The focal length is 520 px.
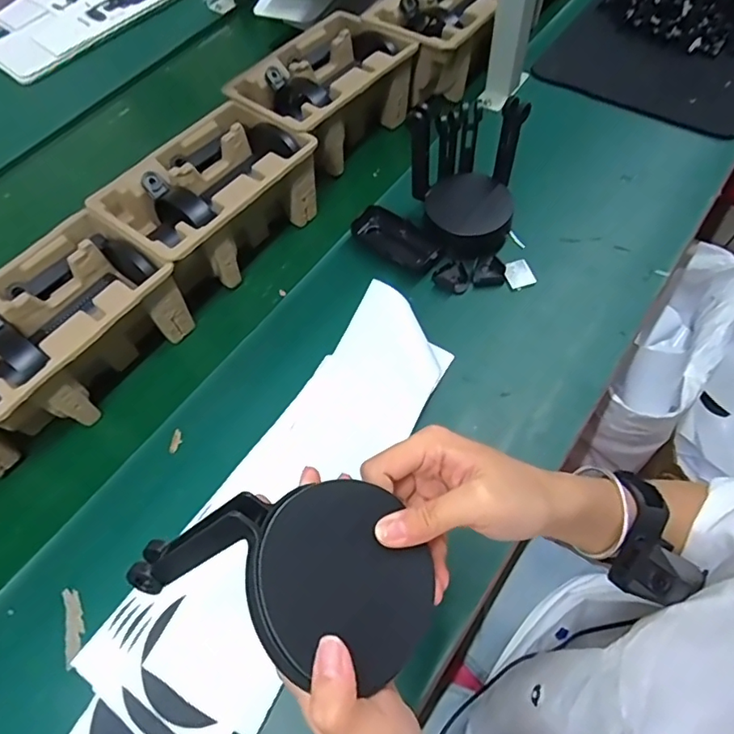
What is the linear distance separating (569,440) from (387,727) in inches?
13.29

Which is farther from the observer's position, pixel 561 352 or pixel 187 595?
pixel 561 352

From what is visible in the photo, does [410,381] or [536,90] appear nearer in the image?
[410,381]

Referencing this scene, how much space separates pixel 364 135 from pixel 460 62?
0.167 m

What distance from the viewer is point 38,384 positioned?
0.461 m

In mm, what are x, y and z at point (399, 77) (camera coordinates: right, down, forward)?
(44, -388, 695)

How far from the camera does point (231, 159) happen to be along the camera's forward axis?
623 millimetres

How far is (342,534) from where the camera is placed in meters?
0.262

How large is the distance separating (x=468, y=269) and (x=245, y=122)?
32.3 centimetres

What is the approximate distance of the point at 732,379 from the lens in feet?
3.518

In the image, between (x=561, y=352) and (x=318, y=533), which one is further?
(x=561, y=352)

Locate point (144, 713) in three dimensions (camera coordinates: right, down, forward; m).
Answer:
(-0.171, 0.266, 0.398)

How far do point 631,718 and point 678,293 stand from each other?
2.637ft

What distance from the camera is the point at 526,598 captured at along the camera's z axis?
1.874ft

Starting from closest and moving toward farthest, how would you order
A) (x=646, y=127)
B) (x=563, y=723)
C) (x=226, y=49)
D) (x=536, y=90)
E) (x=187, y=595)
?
(x=563, y=723) < (x=187, y=595) < (x=646, y=127) < (x=536, y=90) < (x=226, y=49)

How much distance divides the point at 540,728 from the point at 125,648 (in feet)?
1.054

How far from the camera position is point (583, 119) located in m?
0.684

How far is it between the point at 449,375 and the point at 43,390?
0.384 m

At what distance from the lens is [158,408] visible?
601 mm

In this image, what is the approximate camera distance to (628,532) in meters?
0.329

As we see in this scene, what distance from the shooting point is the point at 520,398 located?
51.8 centimetres

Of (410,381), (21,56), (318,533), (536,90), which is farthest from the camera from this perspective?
(21,56)

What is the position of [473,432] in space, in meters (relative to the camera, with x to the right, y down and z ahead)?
(0.104, 0.064, 0.507)
